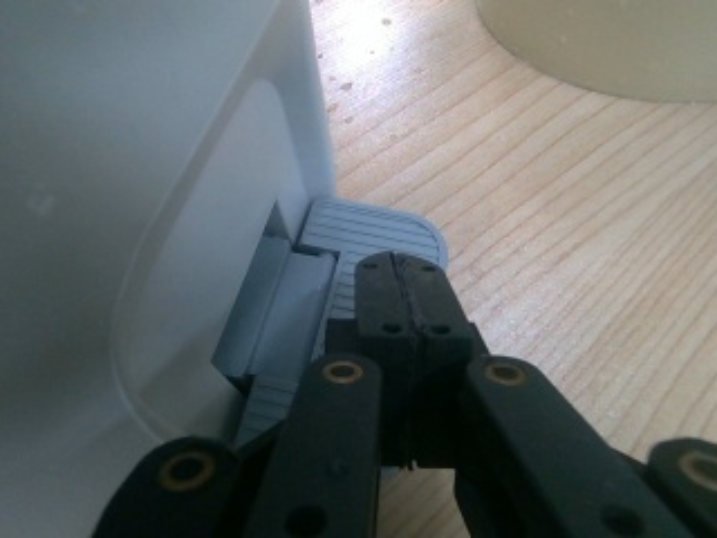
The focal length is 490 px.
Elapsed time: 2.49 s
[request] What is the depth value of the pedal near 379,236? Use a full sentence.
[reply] The pedal near 379,236 has a depth from the camera of 11.6 cm.
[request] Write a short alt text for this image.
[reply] Black gripper above a ridged grey pedal at the base of a pale plastic bin.
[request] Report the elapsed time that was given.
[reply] 2.49 s
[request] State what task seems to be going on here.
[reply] The gripper seems to be pressing, or about to press, the grey pedal on the pale container.
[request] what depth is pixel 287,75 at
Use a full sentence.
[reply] The camera sees pixel 287,75 at a depth of 10.3 cm.
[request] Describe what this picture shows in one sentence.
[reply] A black two-fingered gripper is held over a ridged grey pedal-like piece at the base of a pale plastic container, on a light wood-grain surface with part of a beige object at the top right.
